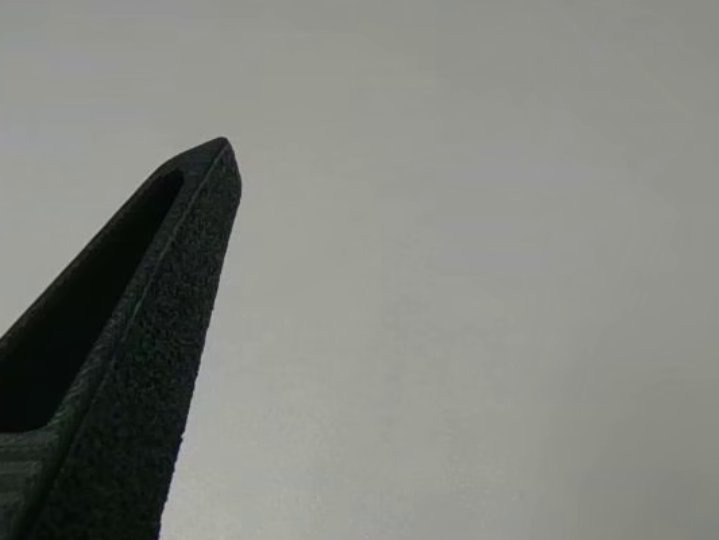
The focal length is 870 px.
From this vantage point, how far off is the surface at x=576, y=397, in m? 0.244 m
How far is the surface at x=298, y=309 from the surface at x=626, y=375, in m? 0.101 m
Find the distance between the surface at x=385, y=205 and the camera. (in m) 0.301 m
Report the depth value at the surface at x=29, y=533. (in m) 0.074 m
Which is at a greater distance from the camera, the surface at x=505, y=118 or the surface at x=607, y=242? the surface at x=505, y=118
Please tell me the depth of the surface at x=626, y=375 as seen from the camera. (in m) 0.247 m
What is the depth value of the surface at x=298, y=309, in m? 0.275 m
